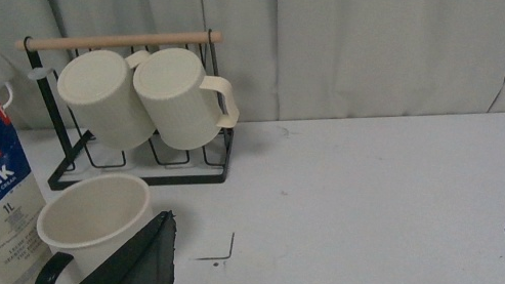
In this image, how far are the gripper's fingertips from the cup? about 14.7 inches
